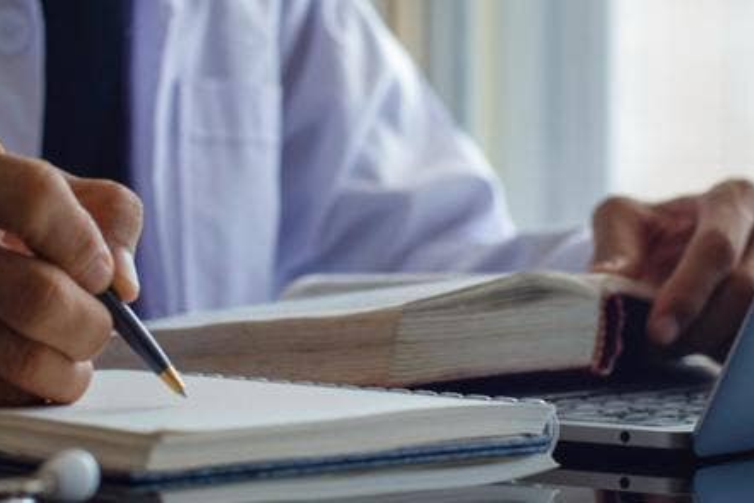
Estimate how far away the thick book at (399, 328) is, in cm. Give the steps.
Endpoints: (156, 335), (645, 325)
Actual size ≈ 19.8 cm
Size in the image = √((645 − 156)² + (335 − 325)²) = 489 px
Focal length ≈ 2730 px
Distance from the camera = focal length × actual size ÷ size in the image = 2730 × 19.8 ÷ 489 = 110.5 cm
